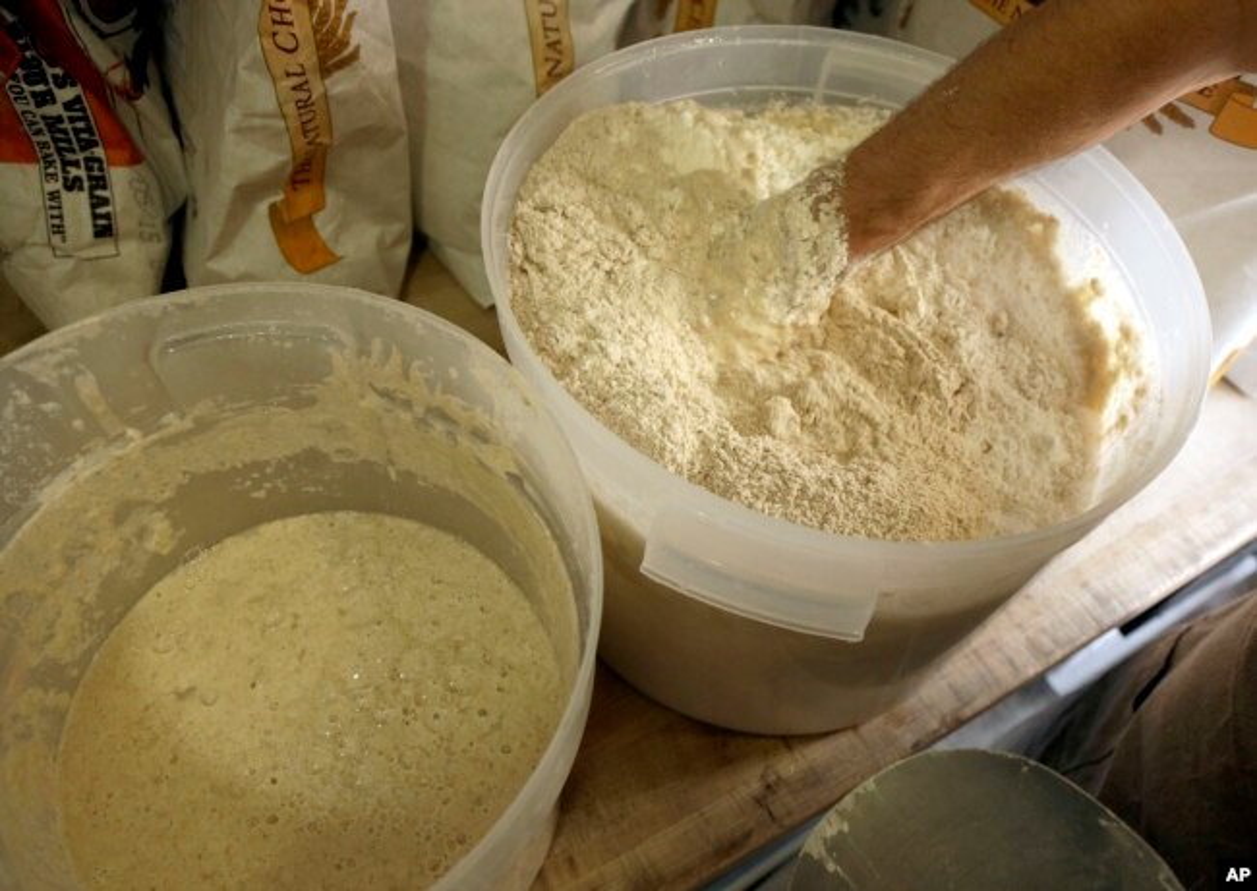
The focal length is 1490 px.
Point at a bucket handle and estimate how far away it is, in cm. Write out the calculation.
Pixel: (762, 573)
Opposite edges: (646, 538), (875, 607)
Size in the image = sqrt((875 - 646)^2 + (607 - 538)^2) = 239 px
Real size ≈ 11.4 cm
Distance from the camera = focal length * real size / size in the image = 1490 * 11.4 / 239 = 71.1 cm
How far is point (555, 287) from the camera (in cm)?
81.5
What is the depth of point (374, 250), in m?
0.959
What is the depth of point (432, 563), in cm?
85.6
